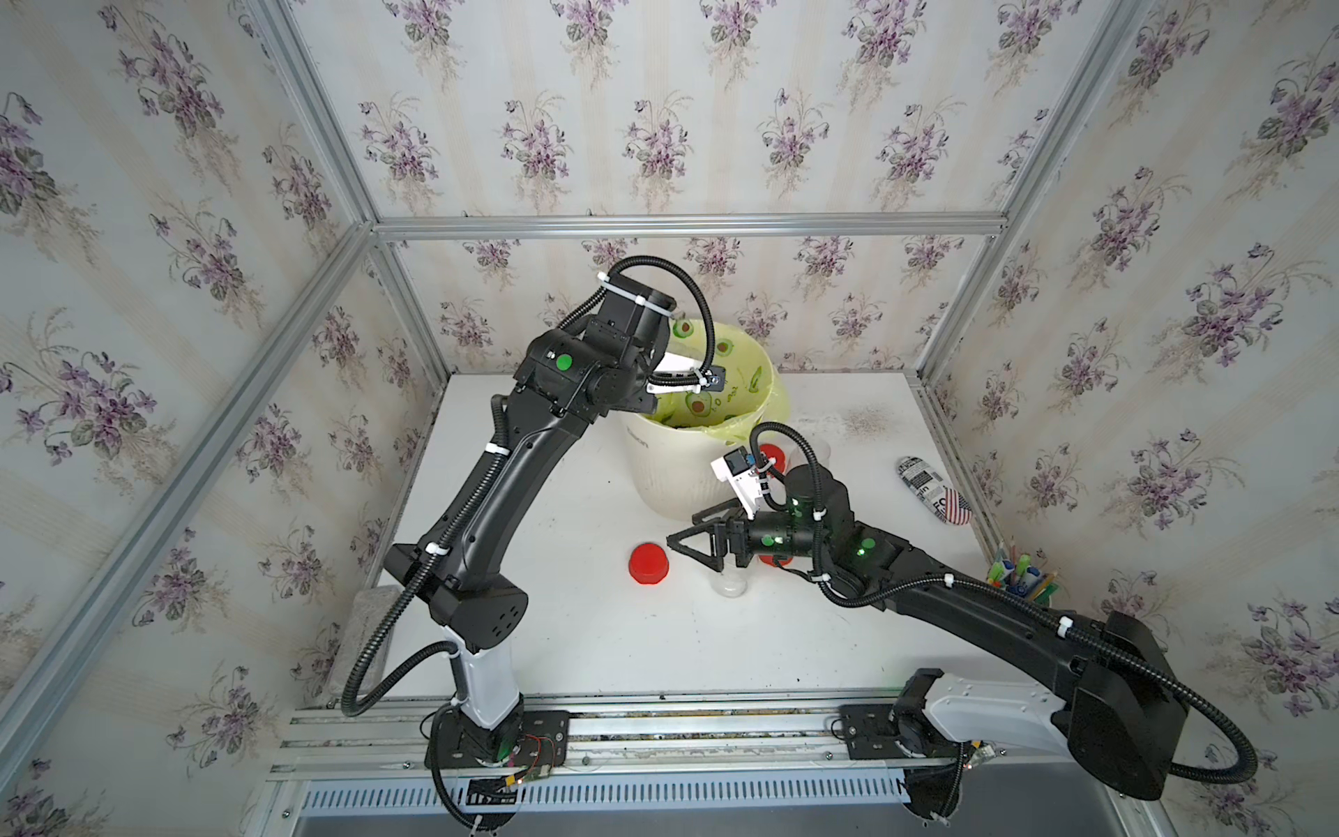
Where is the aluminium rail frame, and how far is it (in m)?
(729, 748), 0.741 m
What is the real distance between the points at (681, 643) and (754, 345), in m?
0.515
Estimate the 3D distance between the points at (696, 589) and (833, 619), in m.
0.238
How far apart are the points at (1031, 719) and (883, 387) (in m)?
0.831
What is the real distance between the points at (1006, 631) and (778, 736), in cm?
42.9
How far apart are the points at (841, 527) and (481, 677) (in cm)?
43.7
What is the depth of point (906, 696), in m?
0.676
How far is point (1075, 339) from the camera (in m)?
0.853
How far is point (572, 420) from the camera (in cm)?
45.3
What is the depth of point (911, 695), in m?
0.678
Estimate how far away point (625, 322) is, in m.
0.490
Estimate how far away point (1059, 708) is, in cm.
48.7
